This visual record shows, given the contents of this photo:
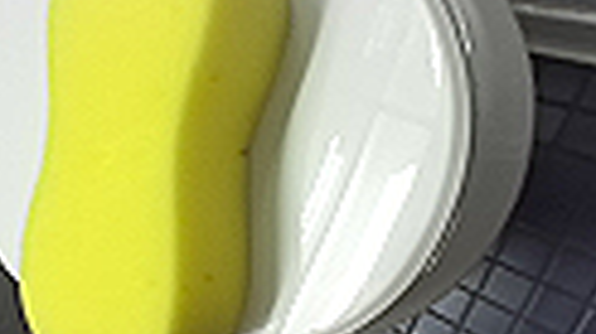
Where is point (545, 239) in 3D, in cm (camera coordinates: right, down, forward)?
(30.0, 9.0, 55.4)

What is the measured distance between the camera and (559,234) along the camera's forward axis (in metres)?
0.548

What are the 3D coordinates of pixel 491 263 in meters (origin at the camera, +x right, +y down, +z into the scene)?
(0.249, 0.127, 0.578)

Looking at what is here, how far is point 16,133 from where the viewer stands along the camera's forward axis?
0.341m

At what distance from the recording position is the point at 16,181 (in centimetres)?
33.8

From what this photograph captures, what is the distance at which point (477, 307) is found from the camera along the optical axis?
0.581m

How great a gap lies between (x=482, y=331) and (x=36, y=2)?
62.7 cm

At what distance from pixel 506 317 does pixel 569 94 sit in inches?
11.21

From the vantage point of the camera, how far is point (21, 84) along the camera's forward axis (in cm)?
33.9

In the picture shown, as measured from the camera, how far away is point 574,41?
552 millimetres

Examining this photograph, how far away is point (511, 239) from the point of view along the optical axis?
570 millimetres

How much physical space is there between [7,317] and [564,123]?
107.0 centimetres

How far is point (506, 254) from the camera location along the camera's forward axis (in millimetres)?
572

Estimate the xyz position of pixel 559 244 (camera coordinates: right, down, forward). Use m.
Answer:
(0.313, 0.095, 0.547)

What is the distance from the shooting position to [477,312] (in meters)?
0.581
